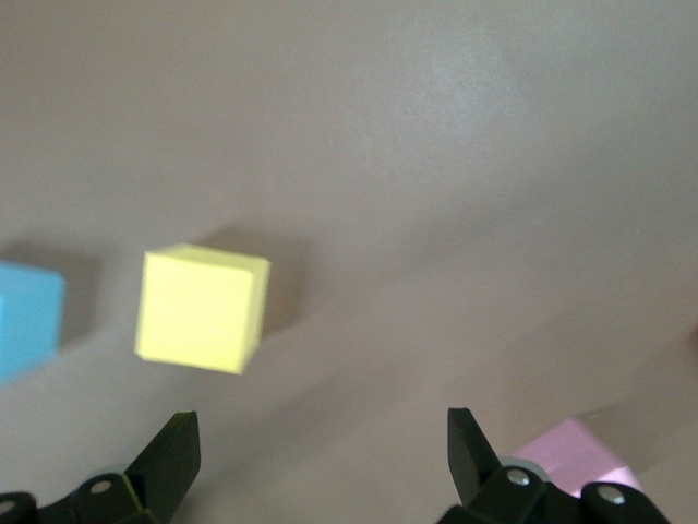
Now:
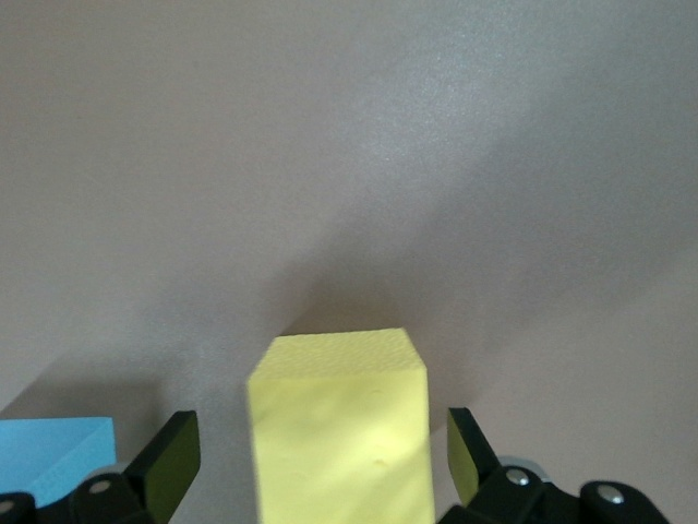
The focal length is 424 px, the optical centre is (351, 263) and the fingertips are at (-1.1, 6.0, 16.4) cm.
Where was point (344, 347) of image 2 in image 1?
[218, 255]
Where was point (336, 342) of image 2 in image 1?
[216, 252]
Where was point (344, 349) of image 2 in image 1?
[216, 256]
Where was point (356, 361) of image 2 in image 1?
[217, 261]
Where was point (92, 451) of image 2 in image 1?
[43, 292]
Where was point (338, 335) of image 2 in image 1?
[224, 252]
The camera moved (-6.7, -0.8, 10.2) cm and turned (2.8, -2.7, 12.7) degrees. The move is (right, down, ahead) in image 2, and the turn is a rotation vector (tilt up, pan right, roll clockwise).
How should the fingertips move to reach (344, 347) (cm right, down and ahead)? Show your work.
Same point in image 1: (218, 255)
Lens distortion: small
Corrected for the turn = (218, 255) rotated by (-2.8, 2.7, -12.7) degrees = (243, 302)
Shift in x = 243 - 344 = -101 px
Pixels from centre = 243 - 351 = -108 px
Depth = (focal length * move right - pixels from centre * move ahead) / shift = (424 * (-6.7) - (-108) * 10.2) / (-101) = (-2840.8 - (-1101.6)) / (-101) = -1739.2 / (-101) = 17.2 cm
Right of the camera = (x - centre x) * depth / focal length = (344 - 351) * 17.2 / 424 = -0.3 cm
Down from the camera = (y - centre y) * depth / focal length = (347 - 263) * 17.2 / 424 = 3.4 cm
Offset = (right, down, depth) - fingertips = (-0.3, 3.4, 17.2) - (-1.1, 6.0, 16.4) = (0.8, -2.6, 0.8) cm
Between the fingers? no
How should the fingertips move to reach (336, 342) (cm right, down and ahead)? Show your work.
Same point in image 1: (216, 252)
Lens distortion: small
Corrected for the turn = (216, 252) rotated by (-2.8, 2.7, -12.7) degrees = (240, 300)
Shift in x = 240 - 336 = -96 px
Pixels from centre = 240 - 351 = -111 px
Depth = (focal length * move right - pixels from centre * move ahead) / shift = (424 * (-6.7) - (-111) * 10.2) / (-96) = (-2840.8 - (-1132.2)) / (-96) = -1708.6 / (-96) = 17.8 cm
Right of the camera = (x - centre x) * depth / focal length = (336 - 351) * 17.8 / 424 = -0.6 cm
Down from the camera = (y - centre y) * depth / focal length = (342 - 263) * 17.8 / 424 = 3.3 cm
Offset = (right, down, depth) - fingertips = (-0.6, 3.3, 17.8) - (-1.1, 6.0, 16.4) = (0.5, -2.7, 1.4) cm
Between the fingers? no
